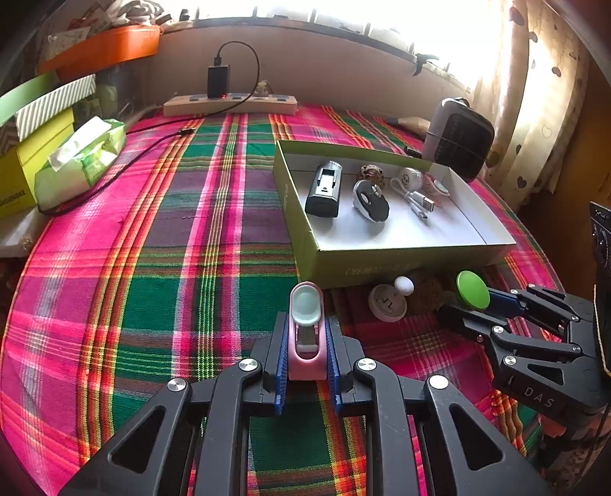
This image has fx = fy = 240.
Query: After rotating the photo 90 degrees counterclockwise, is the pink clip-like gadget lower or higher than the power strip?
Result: Higher
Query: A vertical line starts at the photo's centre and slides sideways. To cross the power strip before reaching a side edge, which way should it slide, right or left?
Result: Left
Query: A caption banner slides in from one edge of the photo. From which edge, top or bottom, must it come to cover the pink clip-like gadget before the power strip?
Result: Bottom
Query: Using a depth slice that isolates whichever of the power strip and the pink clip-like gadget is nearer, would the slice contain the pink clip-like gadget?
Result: Yes
